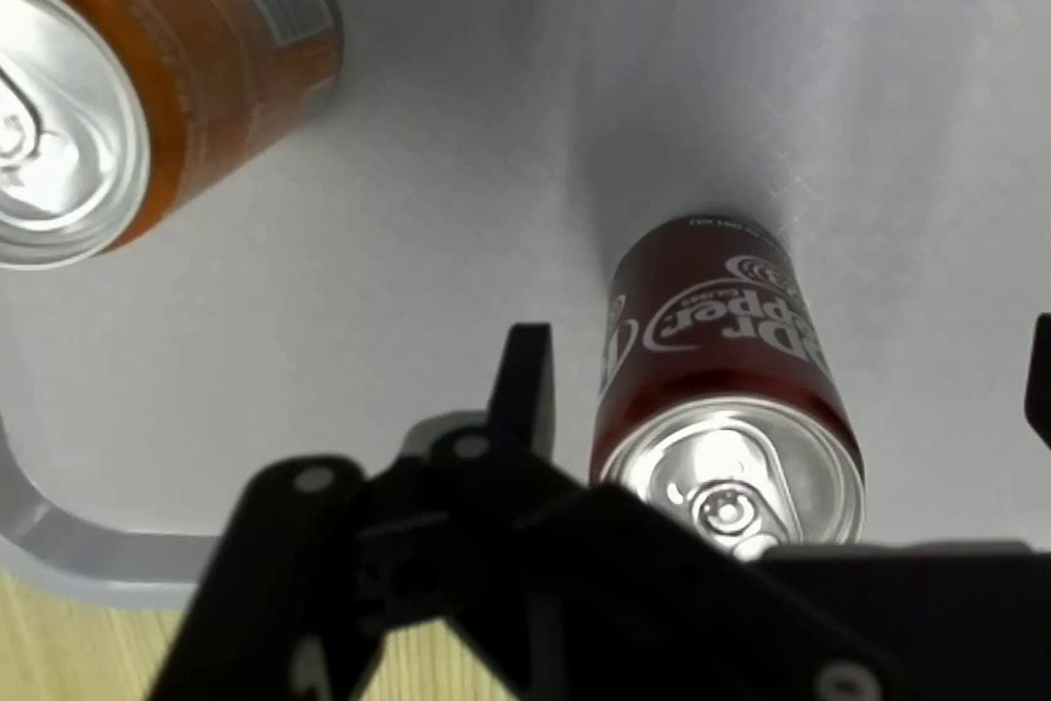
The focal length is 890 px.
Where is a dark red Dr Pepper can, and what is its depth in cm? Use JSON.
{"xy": [722, 423], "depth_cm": 17.0}
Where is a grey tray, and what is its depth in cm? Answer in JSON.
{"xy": [960, 46], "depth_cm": 24.5}
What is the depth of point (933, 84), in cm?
24.9
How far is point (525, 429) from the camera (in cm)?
12.6
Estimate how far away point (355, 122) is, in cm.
25.9
